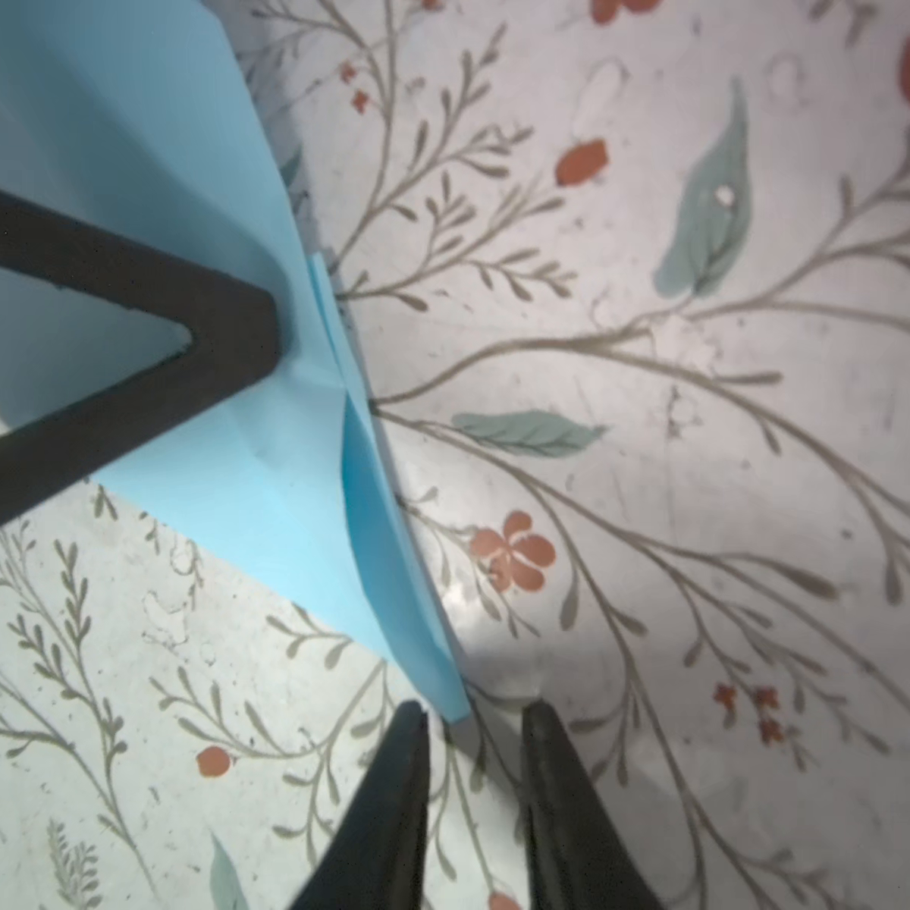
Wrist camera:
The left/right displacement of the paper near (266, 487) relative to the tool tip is 4.6 centimetres to the left.
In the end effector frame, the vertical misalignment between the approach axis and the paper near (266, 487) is 2.8 centimetres up.
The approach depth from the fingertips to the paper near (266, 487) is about 3.6 centimetres.
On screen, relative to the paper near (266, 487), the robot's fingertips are lower.
